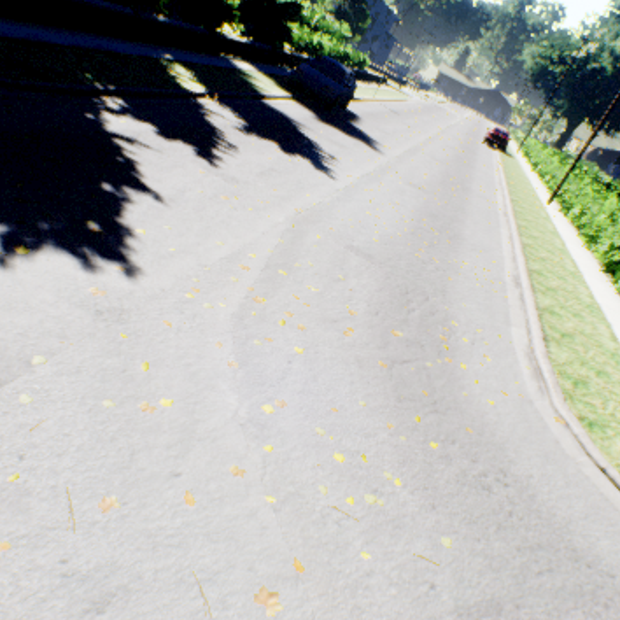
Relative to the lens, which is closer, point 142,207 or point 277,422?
point 277,422

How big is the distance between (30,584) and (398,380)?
158 inches

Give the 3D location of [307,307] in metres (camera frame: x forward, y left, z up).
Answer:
(6.60, 0.03, 0.05)

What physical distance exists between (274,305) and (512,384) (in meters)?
3.36

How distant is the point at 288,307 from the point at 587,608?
3.89 metres

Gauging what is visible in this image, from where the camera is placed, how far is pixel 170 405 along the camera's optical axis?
14.0 feet

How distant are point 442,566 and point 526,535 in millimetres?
1140

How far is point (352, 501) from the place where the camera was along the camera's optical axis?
4237 millimetres

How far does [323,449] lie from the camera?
4603mm

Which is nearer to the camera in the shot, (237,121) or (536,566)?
(536,566)

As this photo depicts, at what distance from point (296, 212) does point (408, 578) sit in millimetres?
6576

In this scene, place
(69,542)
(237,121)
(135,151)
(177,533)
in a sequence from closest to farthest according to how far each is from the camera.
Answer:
(69,542) < (177,533) < (135,151) < (237,121)

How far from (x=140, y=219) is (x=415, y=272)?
189 inches

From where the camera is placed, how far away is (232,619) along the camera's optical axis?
3.13 m

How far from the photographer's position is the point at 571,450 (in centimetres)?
646

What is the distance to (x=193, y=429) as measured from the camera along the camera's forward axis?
13.7 ft

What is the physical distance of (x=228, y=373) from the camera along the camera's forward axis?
4.89 m

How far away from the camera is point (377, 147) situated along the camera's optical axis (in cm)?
1912

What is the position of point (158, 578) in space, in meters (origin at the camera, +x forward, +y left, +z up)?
(3.14, 0.82, -1.44)

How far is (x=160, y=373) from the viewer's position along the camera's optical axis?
4.52 m

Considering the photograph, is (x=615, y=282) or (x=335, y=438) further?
(x=615, y=282)

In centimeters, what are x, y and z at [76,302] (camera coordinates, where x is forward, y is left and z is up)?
(481, 198, 8)

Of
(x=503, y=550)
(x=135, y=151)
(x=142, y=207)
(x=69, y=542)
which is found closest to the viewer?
(x=69, y=542)
